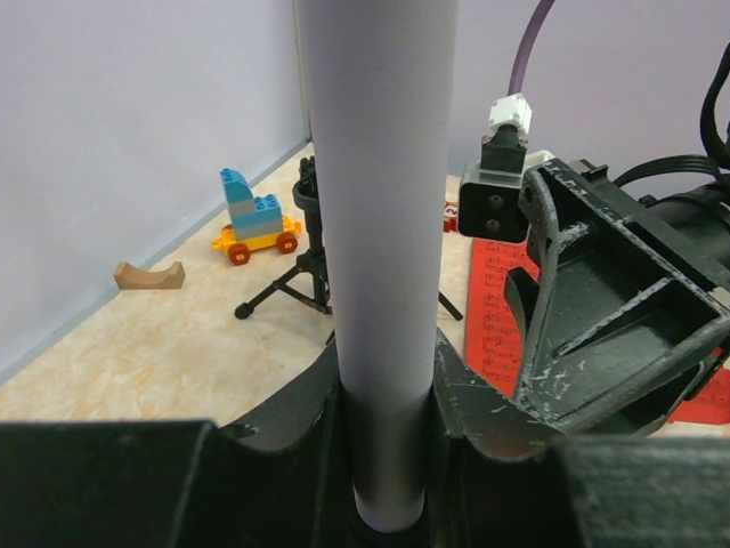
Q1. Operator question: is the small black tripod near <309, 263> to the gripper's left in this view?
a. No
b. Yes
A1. b

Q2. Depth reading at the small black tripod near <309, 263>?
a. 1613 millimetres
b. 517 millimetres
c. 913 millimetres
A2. b

